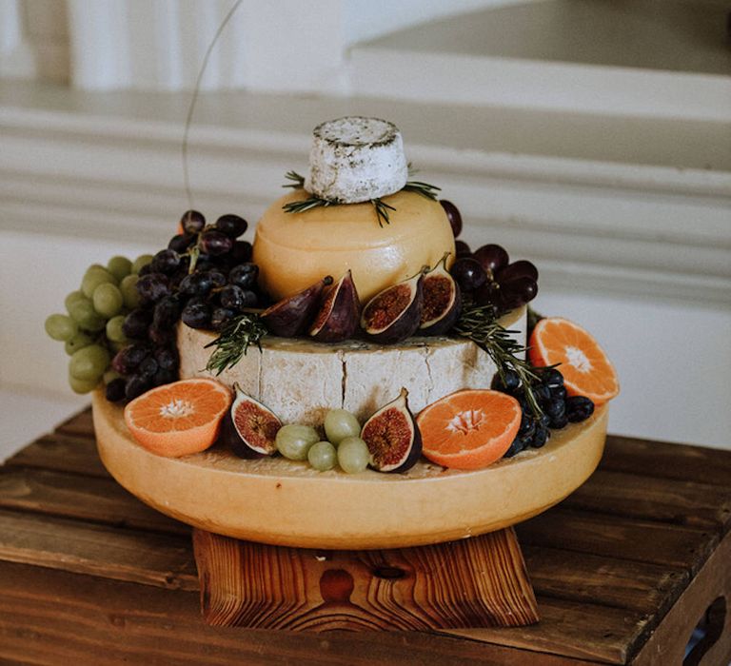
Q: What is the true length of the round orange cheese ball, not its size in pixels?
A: The length of the round orange cheese ball is about 0.119 m.
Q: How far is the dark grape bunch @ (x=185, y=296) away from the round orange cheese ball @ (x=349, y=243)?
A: The real-world distance between the dark grape bunch @ (x=185, y=296) and the round orange cheese ball @ (x=349, y=243) is approximately 0.117 m.
